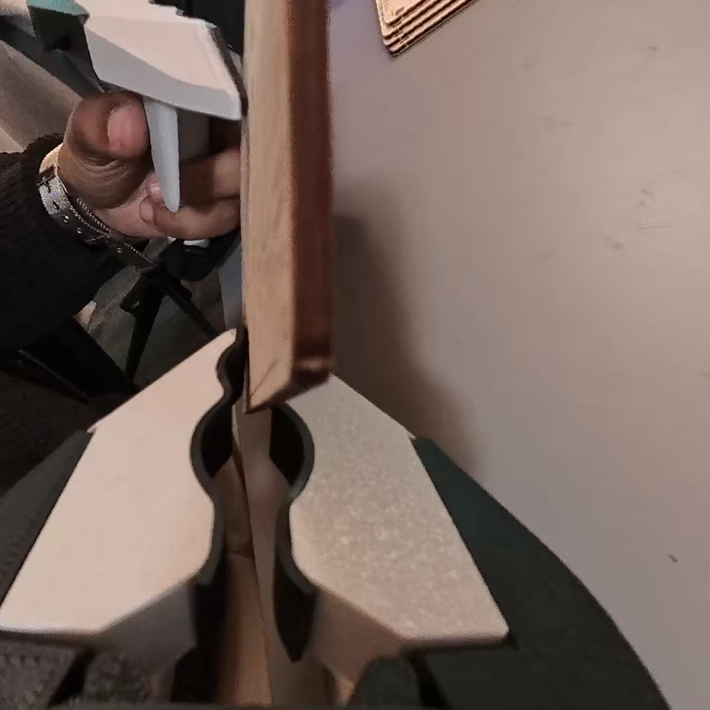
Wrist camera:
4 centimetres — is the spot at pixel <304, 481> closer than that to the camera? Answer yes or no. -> no
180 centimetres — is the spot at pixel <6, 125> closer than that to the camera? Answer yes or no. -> yes
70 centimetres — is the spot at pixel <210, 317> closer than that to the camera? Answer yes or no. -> no
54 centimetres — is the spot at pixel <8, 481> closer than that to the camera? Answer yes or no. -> yes
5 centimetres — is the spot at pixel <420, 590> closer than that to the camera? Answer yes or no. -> no
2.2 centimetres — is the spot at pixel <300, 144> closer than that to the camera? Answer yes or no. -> no
